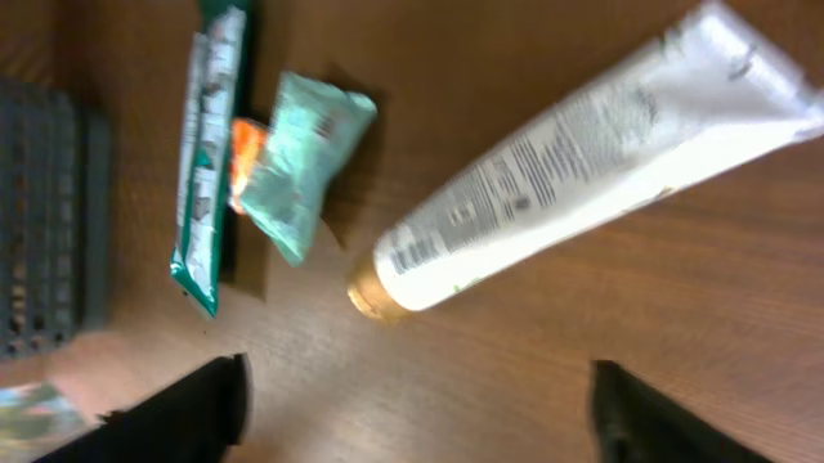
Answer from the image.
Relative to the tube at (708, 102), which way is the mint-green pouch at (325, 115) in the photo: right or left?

Left

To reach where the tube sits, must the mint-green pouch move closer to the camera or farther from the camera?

Closer

